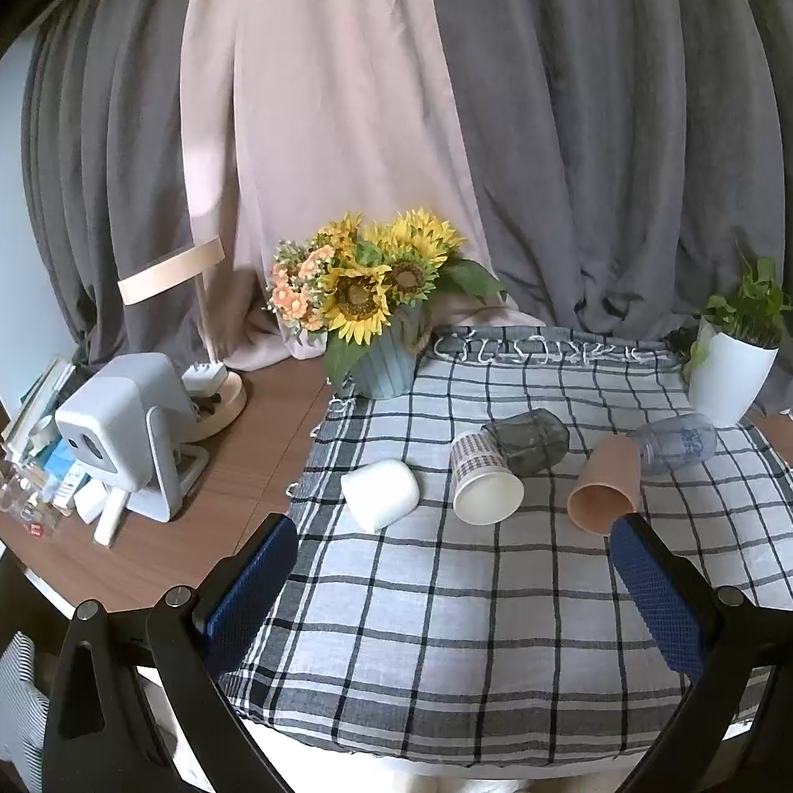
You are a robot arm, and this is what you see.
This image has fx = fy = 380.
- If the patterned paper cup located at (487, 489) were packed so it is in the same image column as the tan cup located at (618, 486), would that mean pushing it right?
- yes
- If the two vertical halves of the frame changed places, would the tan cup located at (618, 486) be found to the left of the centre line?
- yes
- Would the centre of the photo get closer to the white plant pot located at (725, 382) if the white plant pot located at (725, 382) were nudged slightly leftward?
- yes
